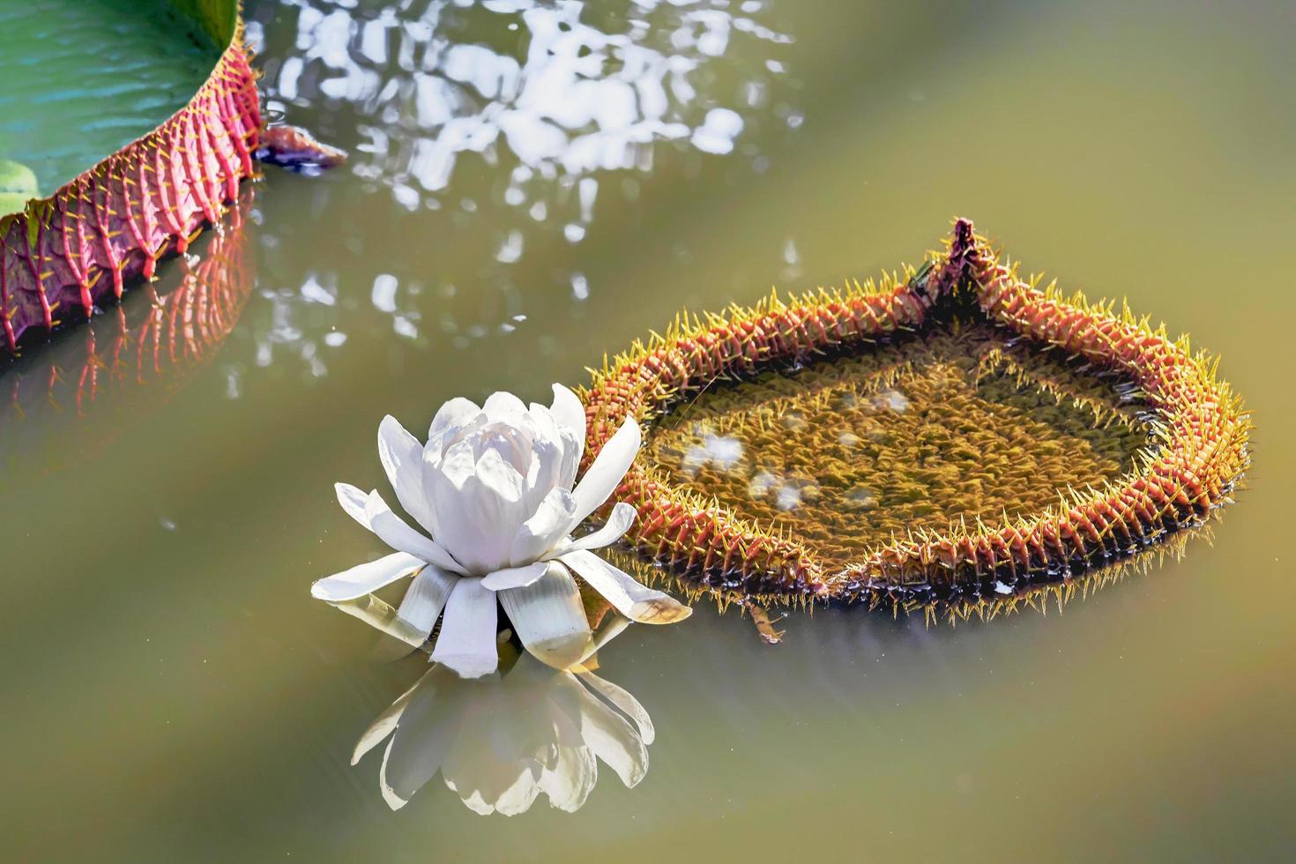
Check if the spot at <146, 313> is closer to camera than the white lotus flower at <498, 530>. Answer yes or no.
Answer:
No
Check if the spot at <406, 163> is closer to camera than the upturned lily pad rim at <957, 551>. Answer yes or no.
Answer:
No
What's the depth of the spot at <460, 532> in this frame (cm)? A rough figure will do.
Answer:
127 cm, roughly.
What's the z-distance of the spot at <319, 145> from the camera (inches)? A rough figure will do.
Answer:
70 in from the camera.
